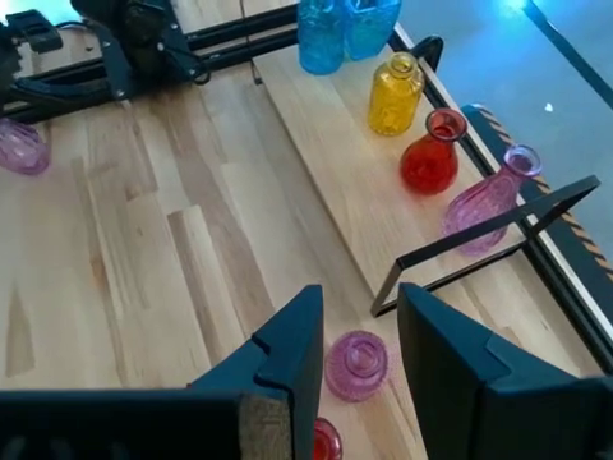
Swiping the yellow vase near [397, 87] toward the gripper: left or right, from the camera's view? Left.
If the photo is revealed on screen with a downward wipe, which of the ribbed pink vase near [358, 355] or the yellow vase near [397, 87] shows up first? The yellow vase.
